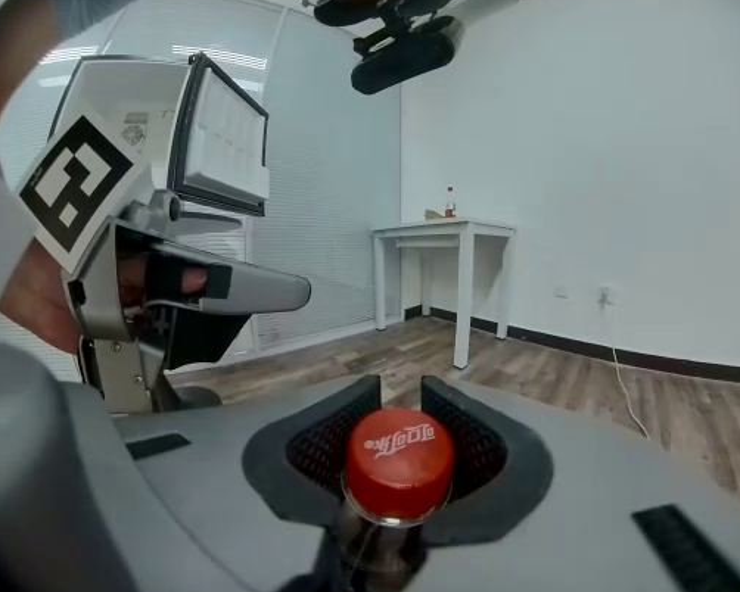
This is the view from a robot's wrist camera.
**Question:** Estimate the camera's range to the spot at (544, 221). Give it in centimeters. Use a full sentence.
**Answer:** The camera is separated from the spot at (544, 221) by 99.0 centimeters.

**Question:** What's the 3D distance the spot at (553, 302) to the spot at (332, 106), in centimeters? Use a full sentence.
**Answer:** The Euclidean distance from the spot at (553, 302) to the spot at (332, 106) measures 189.7 centimeters.

**Question:** What's the z-distance of the spot at (526, 262) from the camera, in centimeters? Use a full sentence.
**Answer:** From the lens, the spot at (526, 262) is about 113.5 centimeters away.

**Question:** how far apart the spot at (257, 202) and the spot at (526, 262)
Give it in centimeters. Use a full sentence.
**Answer:** The distance separating the spot at (257, 202) and the spot at (526, 262) is roughly 143.6 centimeters.

**Question:** Need depth of the spot at (386, 283) from the camera. Give it in centimeters. Use a full sentence.
**Answer:** From where the picture was taken, the spot at (386, 283) is about 170.2 centimeters away.

**Question:** What distance is the spot at (420, 236) from the camera at, in centimeters? Use a full sentence.
**Answer:** Looking through the camera, the spot at (420, 236) is about 120.0 centimeters away.

**Question:** Which of these is closer to the viewer: the spot at (332, 106) or the spot at (257, 202)? Use a full sentence.
**Answer:** When the spot at (332, 106) and the spot at (257, 202) are compared by distance to the camera, the closer is the spot at (257, 202).

